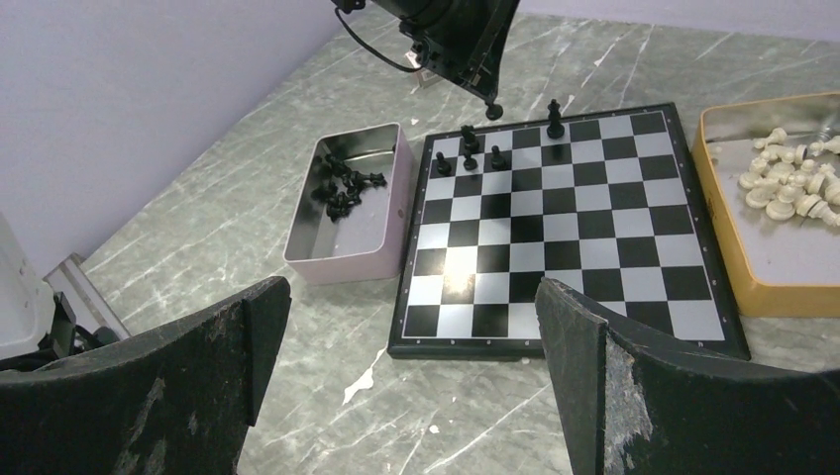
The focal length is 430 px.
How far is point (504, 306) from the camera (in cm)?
38.0
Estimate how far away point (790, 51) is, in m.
0.47
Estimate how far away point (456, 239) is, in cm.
43.7
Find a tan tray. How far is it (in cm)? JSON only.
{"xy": [780, 254], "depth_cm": 35.2}
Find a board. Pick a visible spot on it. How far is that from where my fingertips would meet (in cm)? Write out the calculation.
Where the fingertips would meet: at (411, 289), depth ≈ 14.9 cm
Board: at (587, 218), depth ≈ 40.7 cm
Ahead = object depth − fingertip depth = 40.7 − 14.9 = 25.8 cm
Right of the fingertips ≈ 15.7 cm
Down from the fingertips ≈ -3.5 cm
Straight-line distance = √(ahead² + right² + down²) = √(25.8² + 15.7² + (-3.5)²) = 30.4 cm
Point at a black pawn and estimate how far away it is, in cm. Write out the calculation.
Pixel: (555, 131)
Edges: (555, 100), (555, 139)
Size in the image = 139 − 100 = 39 px
Actual size ≈ 4.3 cm
Depth = focal length × actual size ÷ size in the image = 430 × 4.3 ÷ 39 = 47.4 cm
